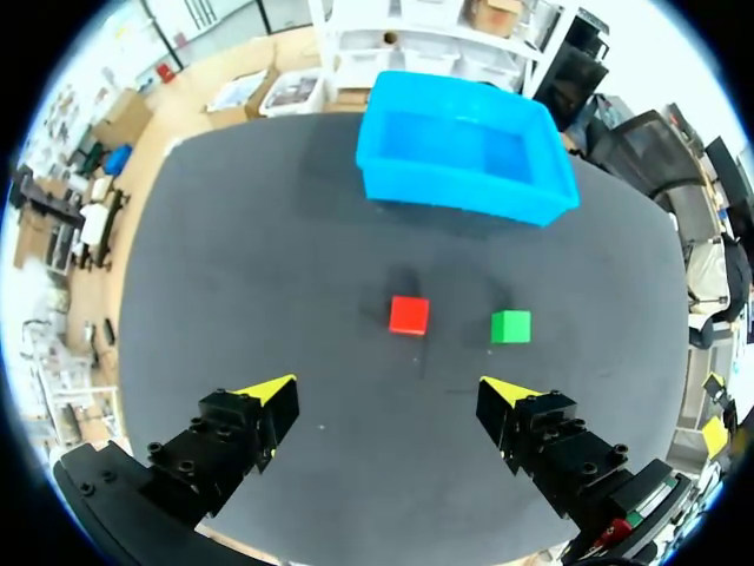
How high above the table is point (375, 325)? 0 millimeters
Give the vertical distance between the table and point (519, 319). 29 millimeters
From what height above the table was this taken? 240 millimeters
